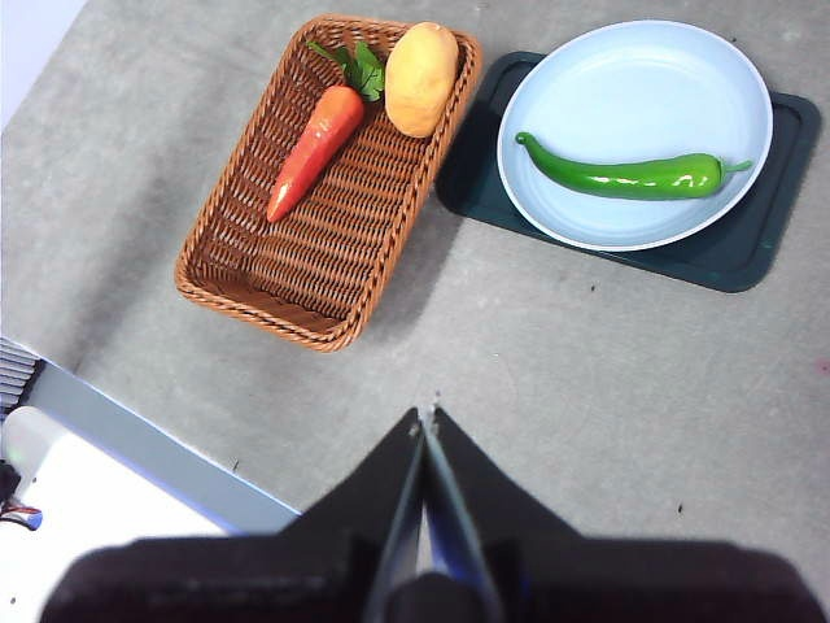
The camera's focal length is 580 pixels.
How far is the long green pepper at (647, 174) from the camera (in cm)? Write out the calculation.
Physical size ≈ 13.9 cm
Opposite edges: (533, 161), (724, 183)
Size in pixels = sqrt((724 - 533)^2 + (183 - 161)^2) = 192 px
Distance = focal length * physical size / size in pixels = 580 * 13.9 / 192 = 42.0 cm
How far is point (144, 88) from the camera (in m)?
0.687
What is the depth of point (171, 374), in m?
0.548
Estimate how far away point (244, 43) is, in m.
0.657
